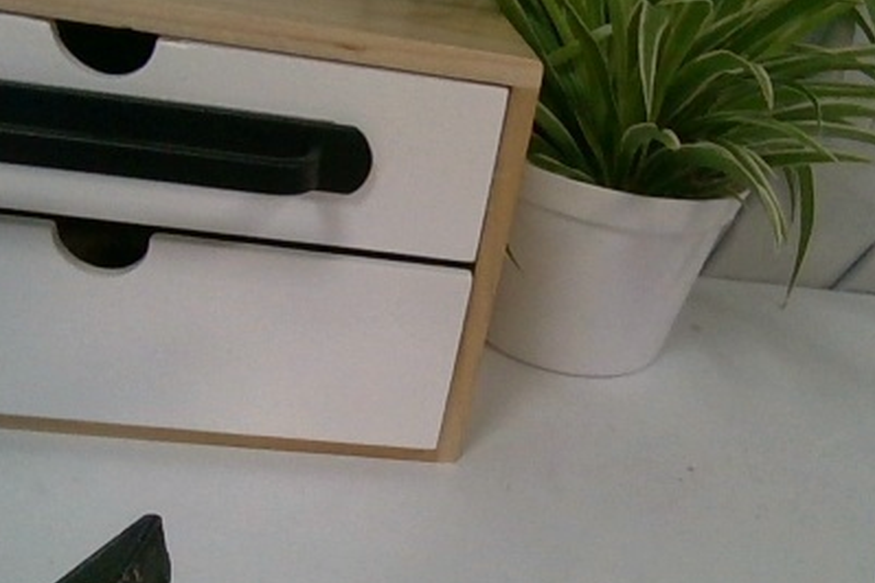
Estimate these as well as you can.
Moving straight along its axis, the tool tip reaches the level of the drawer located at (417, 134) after 11.1 in.
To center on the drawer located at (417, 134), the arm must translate left.
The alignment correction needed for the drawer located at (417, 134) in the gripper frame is 0.7 in left and 1.5 in down.
